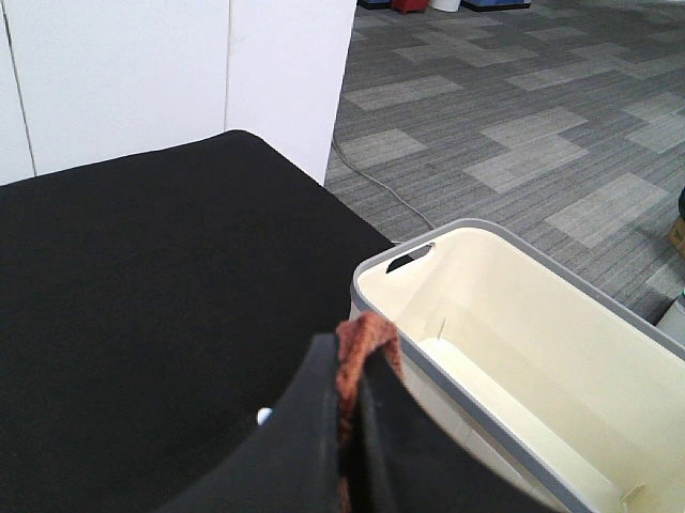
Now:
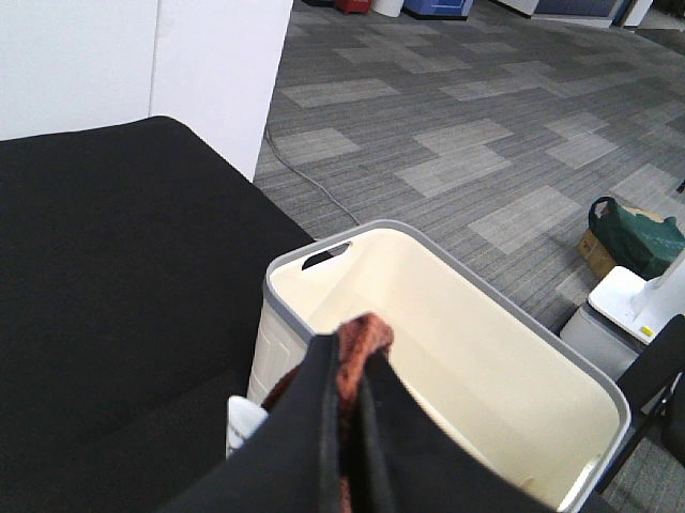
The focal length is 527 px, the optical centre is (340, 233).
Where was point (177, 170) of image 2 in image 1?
[254, 181]
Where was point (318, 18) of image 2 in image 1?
[376, 21]
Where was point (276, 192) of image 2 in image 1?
[345, 196]
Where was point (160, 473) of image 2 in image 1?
hidden
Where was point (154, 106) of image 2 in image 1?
[229, 121]
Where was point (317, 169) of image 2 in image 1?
[384, 171]
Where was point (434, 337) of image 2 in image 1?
[525, 337]
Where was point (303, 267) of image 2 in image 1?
[387, 271]
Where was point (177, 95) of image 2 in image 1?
[249, 109]
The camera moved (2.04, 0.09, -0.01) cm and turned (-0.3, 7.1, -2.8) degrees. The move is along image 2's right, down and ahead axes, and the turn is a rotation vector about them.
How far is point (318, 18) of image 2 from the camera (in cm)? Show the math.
In image 1: (376, 21)
Lens distortion: small
Without the rotation = (376, 21) rotated by (0.3, -7.1, 2.8) degrees = (321, 19)
Shift in x = 321 − 318 = 3 px, too small to triangulate
Depth by eye ≈ 481.1 cm
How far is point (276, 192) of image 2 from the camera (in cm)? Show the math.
In image 1: (345, 196)
Lens distortion: small
Without the rotation = (345, 196) rotated by (0.3, -7.1, 2.8) degrees = (281, 192)
Shift in x = 281 − 276 = 5 px, too small to triangulate
Depth by eye ≈ 249.3 cm
